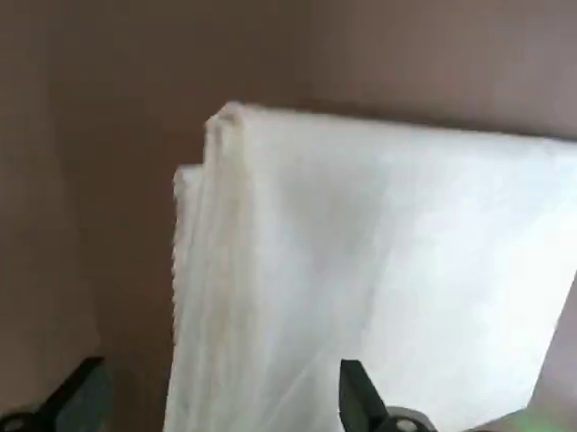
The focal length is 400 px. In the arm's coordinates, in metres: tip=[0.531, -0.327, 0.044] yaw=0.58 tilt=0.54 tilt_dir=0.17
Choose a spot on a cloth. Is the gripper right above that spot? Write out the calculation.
Cloth: at (328, 293)
Spot straight below the gripper: (192, 322)
Error right in the picture ~ 0.074 m
Error up in the picture ~ -0.001 m
Picture right, in the arm's axes = (cos(yaw), sin(yaw)) = (cos(0.58), sin(0.58)) = (0.836, 0.548)
Picture up, in the arm's axes = (-sin(yaw), cos(yaw)) = (-0.548, 0.836)
Move = error right * picture right + error up * picture up = 0.074 * (0.836, 0.548) + (-0.001) * (-0.548, 0.836) = (0.062, 0.040) m
Target = tip + move = (0.531, -0.327) + (0.062, 0.040) = (0.593, -0.287) m
Length of the move = sqrt(0.062**2 + 0.040**2) = 0.074 m
Lined up (within 0.02 m)? 0.074 >= 0.02, so no
